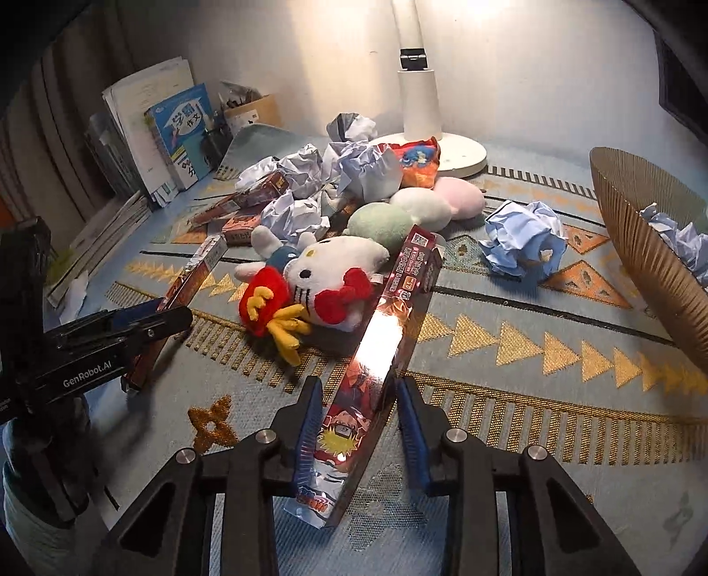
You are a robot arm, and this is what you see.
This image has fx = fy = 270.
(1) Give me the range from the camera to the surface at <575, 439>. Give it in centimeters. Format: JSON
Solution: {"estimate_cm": 9.2}
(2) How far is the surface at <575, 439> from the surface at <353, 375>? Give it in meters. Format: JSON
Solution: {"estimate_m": 0.118}
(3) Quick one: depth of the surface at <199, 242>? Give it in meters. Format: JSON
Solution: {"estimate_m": 0.272}
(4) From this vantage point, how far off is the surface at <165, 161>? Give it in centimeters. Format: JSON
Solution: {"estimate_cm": 38.3}
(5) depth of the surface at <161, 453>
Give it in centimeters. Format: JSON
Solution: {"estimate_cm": 12.5}
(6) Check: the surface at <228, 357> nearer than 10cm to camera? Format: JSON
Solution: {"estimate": false}
